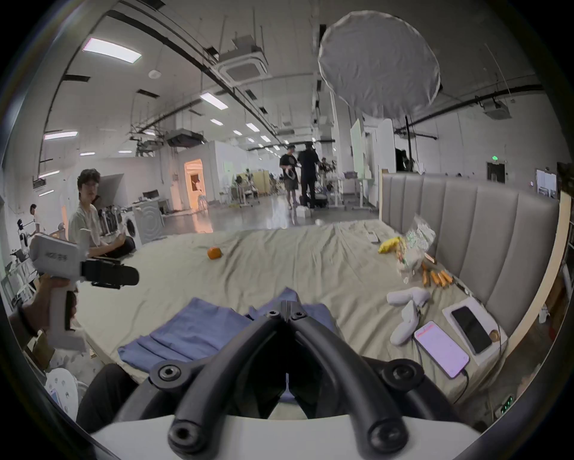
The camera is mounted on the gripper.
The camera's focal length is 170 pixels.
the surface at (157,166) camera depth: 6.190 meters.
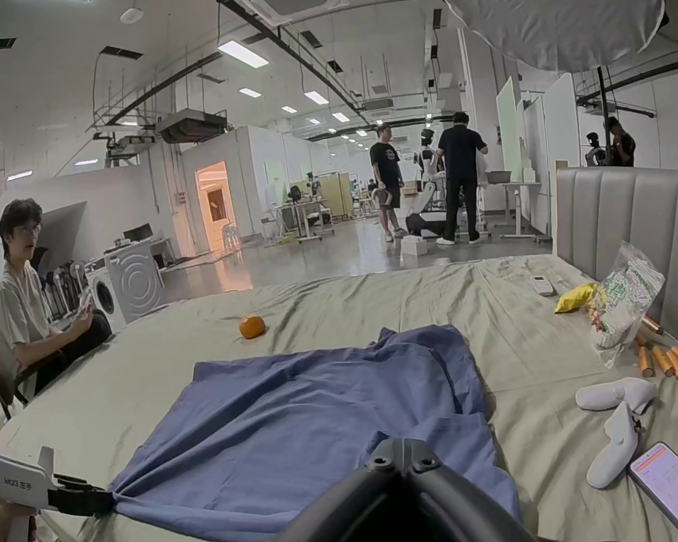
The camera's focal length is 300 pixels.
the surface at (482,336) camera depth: 0.573 meters.
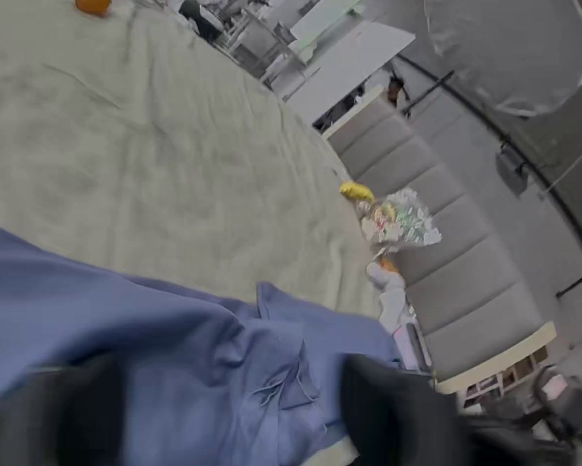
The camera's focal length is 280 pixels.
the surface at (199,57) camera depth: 0.596 meters.
